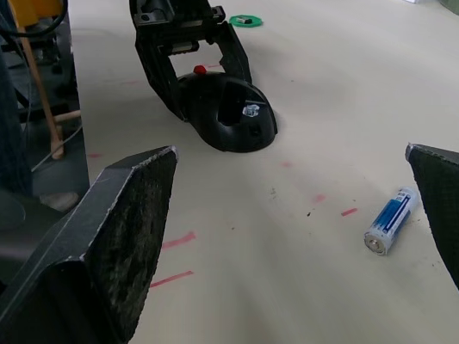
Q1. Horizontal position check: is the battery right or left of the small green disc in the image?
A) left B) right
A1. B

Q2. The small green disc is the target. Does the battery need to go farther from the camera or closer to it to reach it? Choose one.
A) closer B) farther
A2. B

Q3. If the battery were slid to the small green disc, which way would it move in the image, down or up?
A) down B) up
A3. B

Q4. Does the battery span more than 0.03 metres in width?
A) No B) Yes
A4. A

